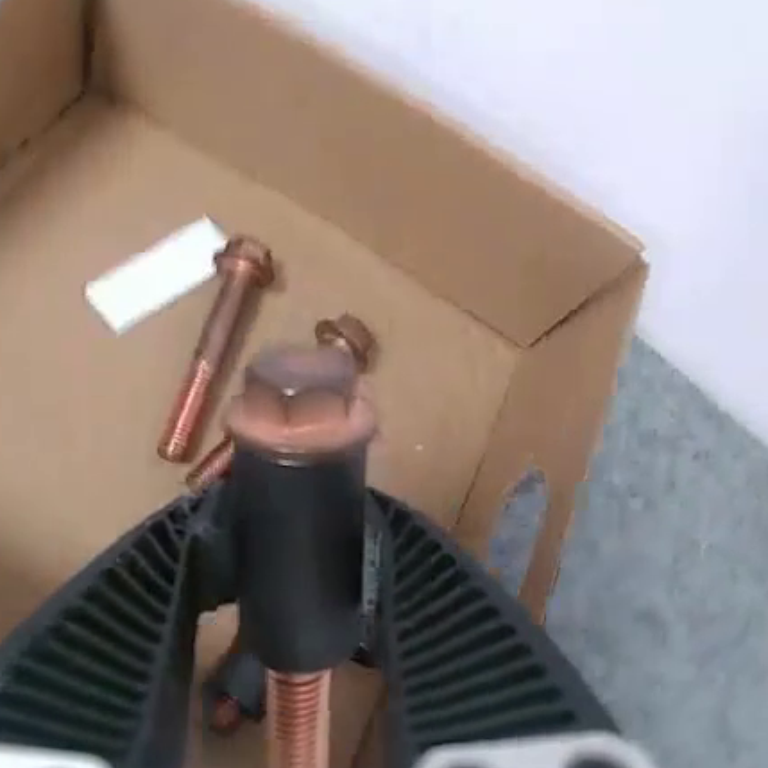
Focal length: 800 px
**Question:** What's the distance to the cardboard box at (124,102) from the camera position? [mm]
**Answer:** 278 millimetres from the camera.

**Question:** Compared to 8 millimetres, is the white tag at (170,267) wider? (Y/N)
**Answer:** Y

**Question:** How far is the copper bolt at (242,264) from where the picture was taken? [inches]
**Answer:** That's 10.0 inches.

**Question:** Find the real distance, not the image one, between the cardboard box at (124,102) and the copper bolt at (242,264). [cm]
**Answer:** I get 7.7 centimetres.

